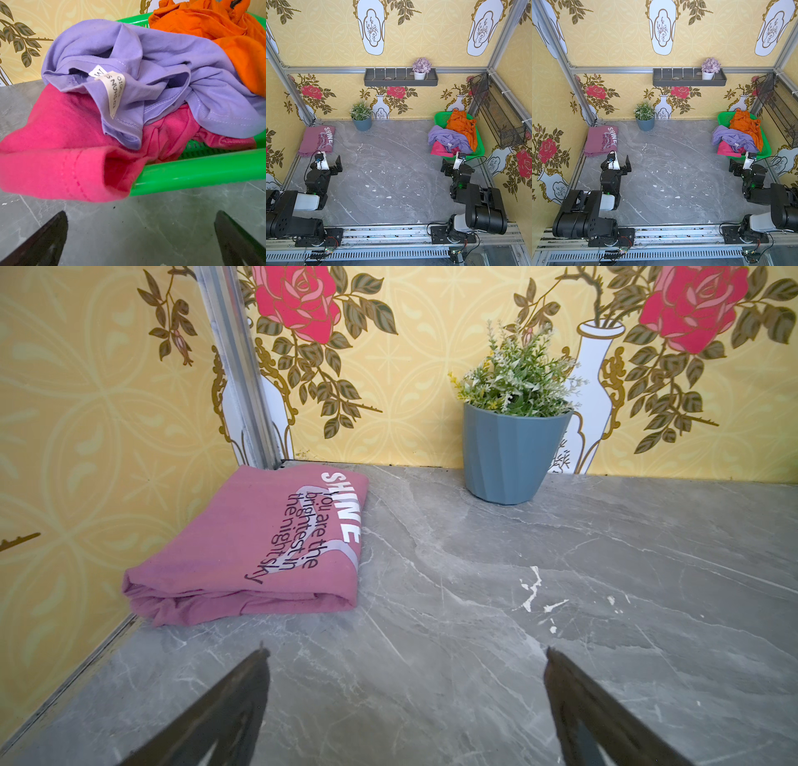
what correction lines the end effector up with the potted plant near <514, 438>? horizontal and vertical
Right 5.2 inches and up 0.3 inches.
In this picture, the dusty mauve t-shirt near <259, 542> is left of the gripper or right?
Left.
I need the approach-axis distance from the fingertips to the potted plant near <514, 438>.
~10.5 inches.
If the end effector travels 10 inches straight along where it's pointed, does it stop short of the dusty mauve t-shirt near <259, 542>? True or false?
False.
